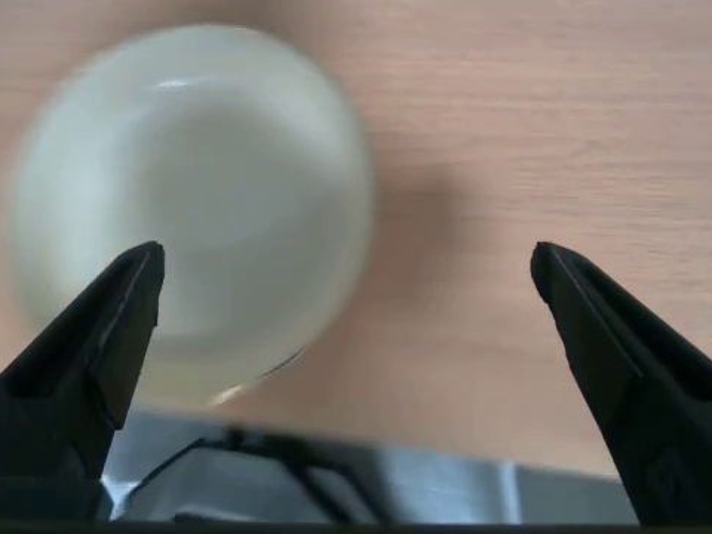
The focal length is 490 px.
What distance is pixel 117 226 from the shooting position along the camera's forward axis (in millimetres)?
176

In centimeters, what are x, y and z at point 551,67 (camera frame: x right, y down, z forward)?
(6.7, -6.9, 17.4)

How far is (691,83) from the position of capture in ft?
0.559

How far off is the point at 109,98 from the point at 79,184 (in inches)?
1.37

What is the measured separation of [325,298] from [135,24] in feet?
0.447

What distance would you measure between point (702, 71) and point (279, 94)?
14.3cm

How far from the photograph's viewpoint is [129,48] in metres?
0.181

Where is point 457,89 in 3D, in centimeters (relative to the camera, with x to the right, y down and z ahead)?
(3.6, -6.3, 17.5)

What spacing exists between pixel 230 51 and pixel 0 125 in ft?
0.326

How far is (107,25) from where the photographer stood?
0.189 meters

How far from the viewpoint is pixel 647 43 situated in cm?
17.4

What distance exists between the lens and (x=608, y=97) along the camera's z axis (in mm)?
171

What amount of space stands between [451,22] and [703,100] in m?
0.087

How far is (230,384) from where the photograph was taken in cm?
15.6

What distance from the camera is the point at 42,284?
6.49 inches

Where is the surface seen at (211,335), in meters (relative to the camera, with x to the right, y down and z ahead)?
(-0.051, 0.024, 0.168)

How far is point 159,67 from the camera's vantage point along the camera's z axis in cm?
18.1

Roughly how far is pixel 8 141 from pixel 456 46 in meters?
0.178
